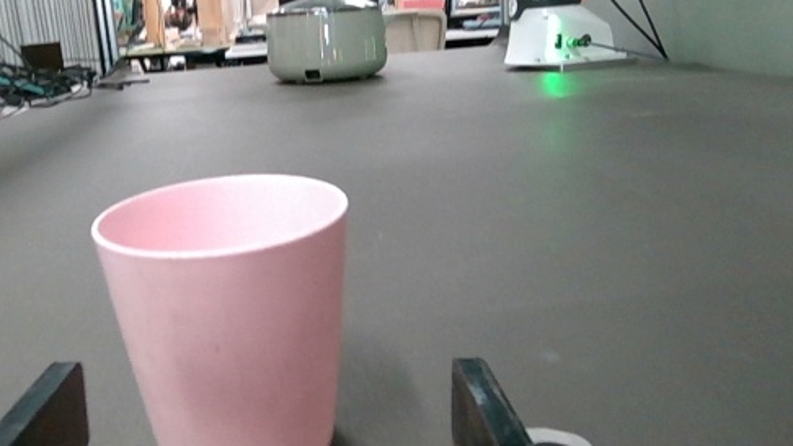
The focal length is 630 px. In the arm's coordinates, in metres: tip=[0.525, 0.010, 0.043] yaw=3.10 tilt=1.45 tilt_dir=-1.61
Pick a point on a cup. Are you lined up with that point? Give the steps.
Cup: pixel (224, 329)
Going straight down, the gripper lands at: (274, 404)
Error right in the picture: about -0.011 m
Error up in the picture: about 0.005 m
Picture right, in the arm's axes = (cos(yaw), sin(yaw)) = (cos(3.10), sin(3.10)) = (-0.999, 0.042)
Picture up, in the arm's axes = (-sin(yaw), cos(yaw)) = (-0.042, -0.999)
Move = error right * picture right + error up * picture up = -0.011 * (-0.999, 0.042) + 0.005 * (-0.042, -0.999) = (0.011, -0.005) m
New position = tip + move = (0.525, 0.010) + (0.011, -0.005) = (0.536, 0.005) m
Length of the move = sqrt(0.011^2 + (-0.005)^2) = 0.012 m
Lined up (within 0.02 m)? 0.012 < 0.02, so yes
